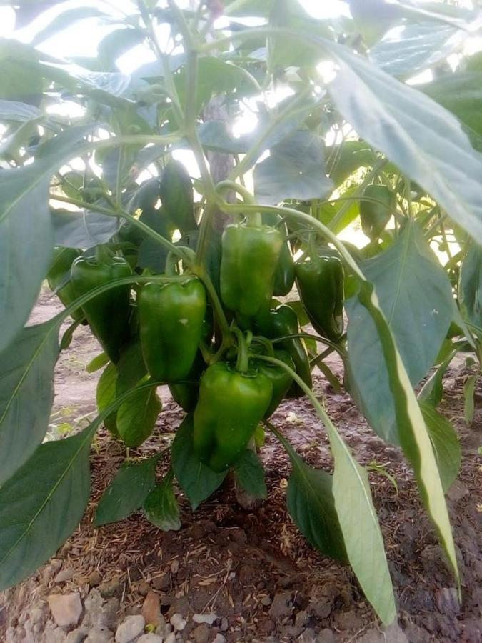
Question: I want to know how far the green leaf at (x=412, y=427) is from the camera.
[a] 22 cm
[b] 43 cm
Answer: [b] 43 cm

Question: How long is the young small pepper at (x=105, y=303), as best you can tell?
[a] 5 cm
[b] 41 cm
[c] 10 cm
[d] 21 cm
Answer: [c] 10 cm

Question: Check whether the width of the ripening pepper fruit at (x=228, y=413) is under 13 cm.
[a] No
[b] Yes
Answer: [b] Yes

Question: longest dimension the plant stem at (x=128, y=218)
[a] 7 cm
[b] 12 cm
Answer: [b] 12 cm

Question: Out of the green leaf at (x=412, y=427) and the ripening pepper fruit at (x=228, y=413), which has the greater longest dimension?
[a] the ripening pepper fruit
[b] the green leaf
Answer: [b] the green leaf

